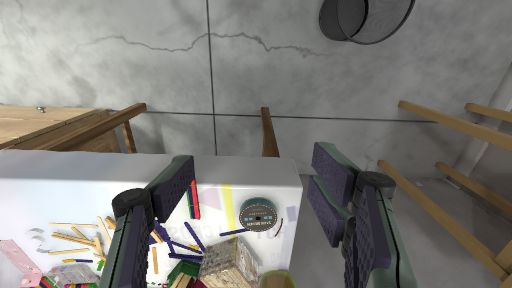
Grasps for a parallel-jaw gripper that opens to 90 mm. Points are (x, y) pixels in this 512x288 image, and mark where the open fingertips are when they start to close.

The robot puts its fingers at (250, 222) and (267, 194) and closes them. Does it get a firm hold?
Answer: No

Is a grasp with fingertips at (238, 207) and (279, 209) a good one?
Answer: Yes

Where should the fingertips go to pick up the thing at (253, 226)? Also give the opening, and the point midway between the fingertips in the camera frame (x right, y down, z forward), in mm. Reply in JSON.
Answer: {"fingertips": [[238, 213], [278, 212]], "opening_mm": 90, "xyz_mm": [5, 154, 436]}

